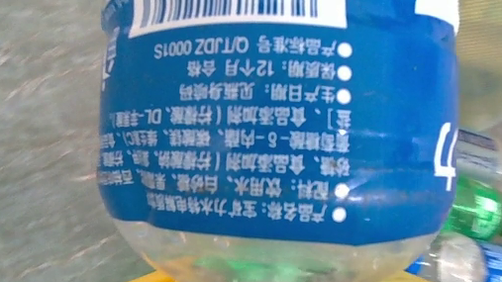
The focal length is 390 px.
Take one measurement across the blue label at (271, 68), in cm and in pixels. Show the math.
Real span: about 6.5 cm
Edge pixels: (103, 64), (456, 74)
Span in pixels = sqrt((456 - 103)^2 + (74 - 64)^2) = 353 px
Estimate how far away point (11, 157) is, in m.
0.267
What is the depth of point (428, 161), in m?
0.064
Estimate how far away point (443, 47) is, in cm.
6.7
